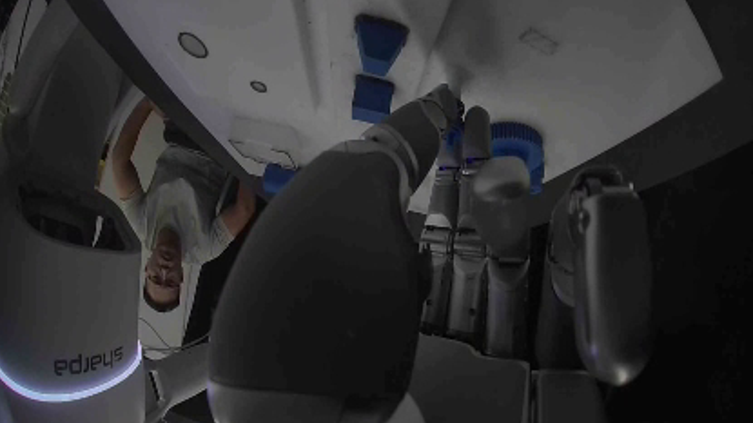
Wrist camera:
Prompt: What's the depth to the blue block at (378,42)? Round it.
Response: 9 cm

